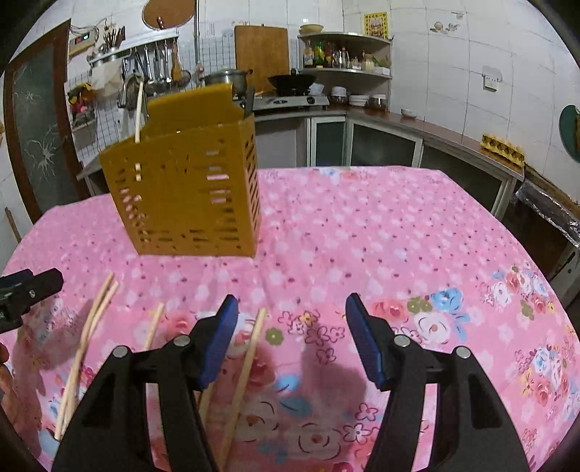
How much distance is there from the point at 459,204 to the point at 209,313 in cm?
40.9

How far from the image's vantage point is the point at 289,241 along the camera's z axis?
23.7 centimetres

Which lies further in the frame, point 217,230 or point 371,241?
point 371,241

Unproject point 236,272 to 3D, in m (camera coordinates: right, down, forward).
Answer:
(-0.050, 0.032, 0.204)

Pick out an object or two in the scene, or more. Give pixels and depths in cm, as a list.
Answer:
- wok (292, 81): 110.3 cm

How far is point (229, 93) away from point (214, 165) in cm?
9.4

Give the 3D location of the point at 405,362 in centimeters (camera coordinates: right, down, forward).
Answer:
(4.0, 4.3, 6.1)

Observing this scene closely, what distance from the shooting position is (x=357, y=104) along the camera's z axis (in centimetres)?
154.3

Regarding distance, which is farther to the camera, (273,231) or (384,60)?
(384,60)

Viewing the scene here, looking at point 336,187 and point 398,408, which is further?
point 336,187

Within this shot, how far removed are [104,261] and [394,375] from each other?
0.306 m

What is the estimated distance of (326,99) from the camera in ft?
3.855

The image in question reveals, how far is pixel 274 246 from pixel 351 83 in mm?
1985

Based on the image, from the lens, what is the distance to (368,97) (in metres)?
1.481

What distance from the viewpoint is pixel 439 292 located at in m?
0.176

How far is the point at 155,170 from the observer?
16.2 centimetres

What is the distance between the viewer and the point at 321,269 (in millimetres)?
205

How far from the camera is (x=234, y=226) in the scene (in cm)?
20.0
